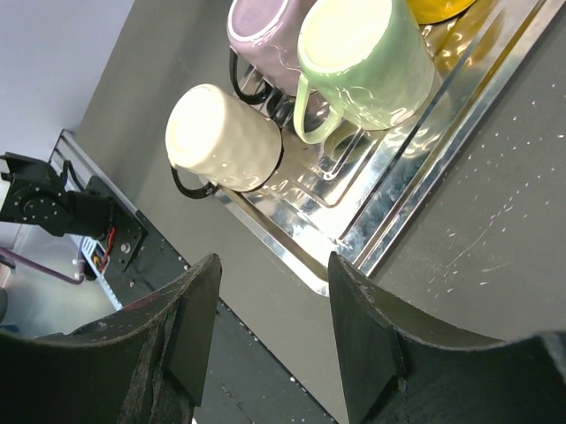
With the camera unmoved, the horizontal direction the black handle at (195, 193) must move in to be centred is right.
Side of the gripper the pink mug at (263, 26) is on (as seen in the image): left
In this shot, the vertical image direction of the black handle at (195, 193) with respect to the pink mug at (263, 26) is down.
